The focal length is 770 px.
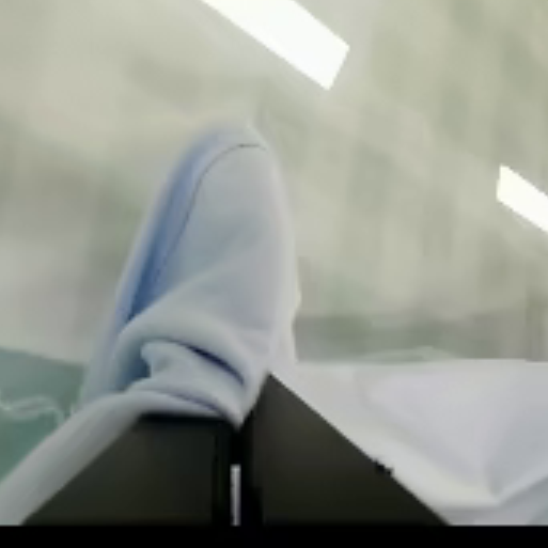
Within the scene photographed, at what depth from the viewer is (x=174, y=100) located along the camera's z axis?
1.120 feet

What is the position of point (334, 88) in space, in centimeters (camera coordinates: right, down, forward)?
(3.4, -10.3, 42.5)

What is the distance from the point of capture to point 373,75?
45.3 cm

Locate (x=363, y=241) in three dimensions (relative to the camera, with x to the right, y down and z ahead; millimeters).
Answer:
(51, -18, 441)

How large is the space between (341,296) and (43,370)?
184 millimetres

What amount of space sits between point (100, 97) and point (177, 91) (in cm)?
4.2

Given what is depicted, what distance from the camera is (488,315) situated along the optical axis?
0.543 m

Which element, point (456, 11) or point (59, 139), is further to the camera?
point (456, 11)

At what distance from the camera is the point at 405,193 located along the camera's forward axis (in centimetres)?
47.3

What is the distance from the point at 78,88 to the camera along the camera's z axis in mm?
305

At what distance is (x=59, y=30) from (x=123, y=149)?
53mm

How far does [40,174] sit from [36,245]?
0.027 metres

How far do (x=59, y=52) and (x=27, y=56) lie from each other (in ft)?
0.047

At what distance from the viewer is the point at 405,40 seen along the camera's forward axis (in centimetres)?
47.9

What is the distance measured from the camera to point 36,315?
289mm

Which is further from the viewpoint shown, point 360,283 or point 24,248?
point 360,283

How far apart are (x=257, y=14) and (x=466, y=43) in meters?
0.207

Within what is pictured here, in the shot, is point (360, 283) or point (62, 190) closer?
point (62, 190)

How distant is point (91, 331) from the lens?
306 mm

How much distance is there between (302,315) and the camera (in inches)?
15.76

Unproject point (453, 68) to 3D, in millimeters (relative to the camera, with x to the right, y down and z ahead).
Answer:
(120, -138, 520)
